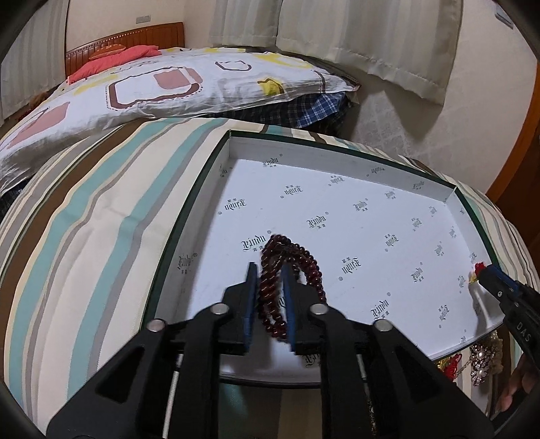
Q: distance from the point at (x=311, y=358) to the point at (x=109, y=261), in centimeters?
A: around 15.8 centimeters
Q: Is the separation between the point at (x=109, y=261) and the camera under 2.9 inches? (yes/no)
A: no
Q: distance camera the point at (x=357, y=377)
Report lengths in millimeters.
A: around 39 millimeters
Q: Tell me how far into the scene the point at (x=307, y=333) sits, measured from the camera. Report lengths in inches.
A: around 2.5 inches
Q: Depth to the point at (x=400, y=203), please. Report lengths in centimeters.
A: around 21.6 centimeters
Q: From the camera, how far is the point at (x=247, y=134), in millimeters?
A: around 208 millimeters
